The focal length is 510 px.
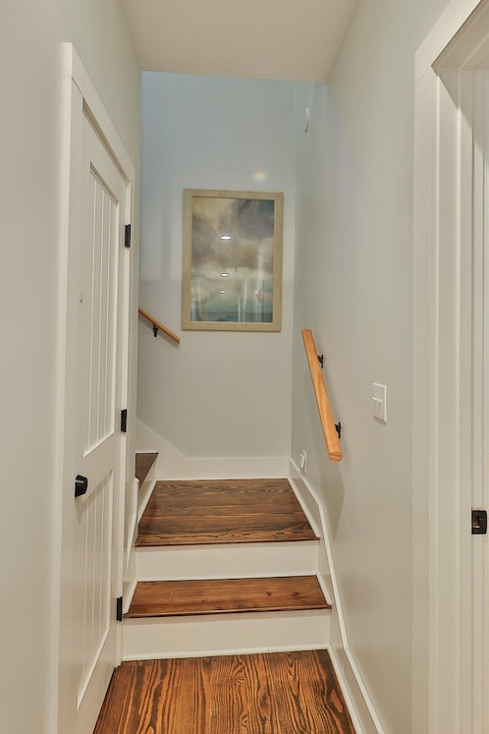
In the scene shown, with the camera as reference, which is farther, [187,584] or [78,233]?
[187,584]

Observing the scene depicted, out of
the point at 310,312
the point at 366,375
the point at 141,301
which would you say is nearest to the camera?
the point at 366,375

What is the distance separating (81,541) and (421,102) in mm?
1521

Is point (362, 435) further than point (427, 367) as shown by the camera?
Yes

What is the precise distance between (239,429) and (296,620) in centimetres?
167

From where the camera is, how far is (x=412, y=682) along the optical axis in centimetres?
131

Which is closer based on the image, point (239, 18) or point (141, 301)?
point (239, 18)

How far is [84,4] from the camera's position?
54.7 inches

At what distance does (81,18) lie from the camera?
4.46 feet

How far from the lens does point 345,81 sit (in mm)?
2046

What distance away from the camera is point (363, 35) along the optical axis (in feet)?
5.79

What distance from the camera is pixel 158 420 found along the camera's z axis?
3.71m

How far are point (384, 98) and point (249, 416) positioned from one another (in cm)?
255

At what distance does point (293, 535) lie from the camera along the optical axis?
2.52m

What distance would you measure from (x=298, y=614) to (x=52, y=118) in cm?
206

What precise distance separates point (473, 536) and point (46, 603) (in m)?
1.01

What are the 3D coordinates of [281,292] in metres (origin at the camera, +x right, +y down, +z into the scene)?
(0.27, -0.55, 3.71)

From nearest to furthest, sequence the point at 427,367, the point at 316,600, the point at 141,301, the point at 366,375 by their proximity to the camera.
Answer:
the point at 427,367, the point at 366,375, the point at 316,600, the point at 141,301

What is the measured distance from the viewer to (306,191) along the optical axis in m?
3.03

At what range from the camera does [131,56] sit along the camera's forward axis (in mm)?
2130

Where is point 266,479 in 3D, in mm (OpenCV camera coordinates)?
(159, 786, 3646)

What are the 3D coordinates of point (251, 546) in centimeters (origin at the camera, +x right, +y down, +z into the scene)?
(4, 85, 248)

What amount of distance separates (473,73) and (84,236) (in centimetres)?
112
